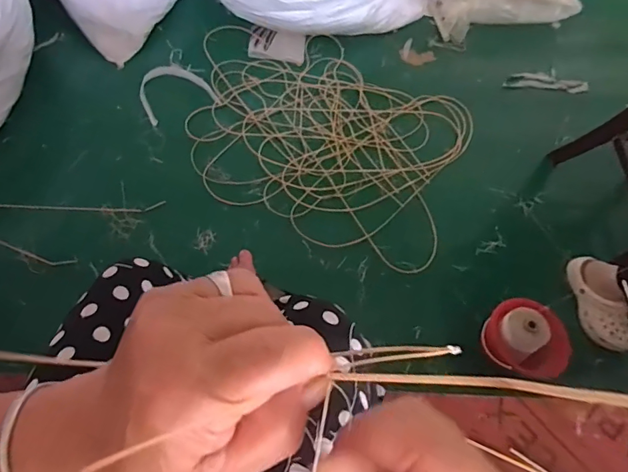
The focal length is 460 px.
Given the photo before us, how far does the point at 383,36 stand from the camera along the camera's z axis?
1.823m

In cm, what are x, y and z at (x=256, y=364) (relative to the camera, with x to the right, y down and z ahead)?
(-2.0, 4.3, 16.0)

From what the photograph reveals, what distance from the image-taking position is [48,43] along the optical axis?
61.87 inches

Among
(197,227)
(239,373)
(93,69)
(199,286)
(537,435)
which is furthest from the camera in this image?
(93,69)

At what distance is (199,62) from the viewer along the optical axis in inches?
64.40

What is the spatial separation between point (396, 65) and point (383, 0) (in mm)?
299

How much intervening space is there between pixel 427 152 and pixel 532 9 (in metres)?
0.851

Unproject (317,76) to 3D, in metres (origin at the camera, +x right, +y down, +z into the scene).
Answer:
(0.007, -0.584, 1.648)

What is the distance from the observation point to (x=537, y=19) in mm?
1942

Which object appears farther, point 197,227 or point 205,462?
point 197,227

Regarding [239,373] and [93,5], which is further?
[93,5]

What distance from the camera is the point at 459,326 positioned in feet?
4.469

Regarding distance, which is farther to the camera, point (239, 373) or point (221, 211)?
point (221, 211)

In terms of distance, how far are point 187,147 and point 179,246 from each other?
1.130 feet

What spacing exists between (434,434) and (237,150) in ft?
4.594

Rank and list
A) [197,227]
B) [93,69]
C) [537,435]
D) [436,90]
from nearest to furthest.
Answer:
1. [537,435]
2. [197,227]
3. [93,69]
4. [436,90]

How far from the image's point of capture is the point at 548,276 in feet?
4.828

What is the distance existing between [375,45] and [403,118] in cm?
40.8

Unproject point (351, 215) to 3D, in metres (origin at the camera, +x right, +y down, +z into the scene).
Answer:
(0.108, -0.067, 1.451)

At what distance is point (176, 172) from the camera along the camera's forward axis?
1451 millimetres

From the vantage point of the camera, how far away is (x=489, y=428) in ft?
2.049

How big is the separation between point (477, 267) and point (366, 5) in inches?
38.36

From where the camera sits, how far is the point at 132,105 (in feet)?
4.907
